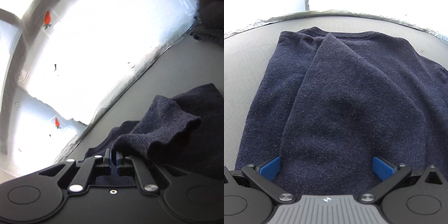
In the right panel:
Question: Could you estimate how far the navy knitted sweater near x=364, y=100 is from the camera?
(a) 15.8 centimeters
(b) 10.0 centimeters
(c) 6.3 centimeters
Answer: (a)

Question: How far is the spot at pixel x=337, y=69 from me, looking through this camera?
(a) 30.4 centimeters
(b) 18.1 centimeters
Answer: (b)

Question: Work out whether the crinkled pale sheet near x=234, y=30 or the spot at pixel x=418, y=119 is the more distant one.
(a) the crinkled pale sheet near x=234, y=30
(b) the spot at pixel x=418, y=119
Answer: (a)

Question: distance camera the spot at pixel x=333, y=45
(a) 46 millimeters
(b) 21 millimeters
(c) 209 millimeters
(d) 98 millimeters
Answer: (c)

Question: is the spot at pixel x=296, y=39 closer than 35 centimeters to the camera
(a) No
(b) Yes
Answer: (b)

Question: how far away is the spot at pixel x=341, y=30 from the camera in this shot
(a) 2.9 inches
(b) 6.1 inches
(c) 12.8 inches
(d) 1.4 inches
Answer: (c)

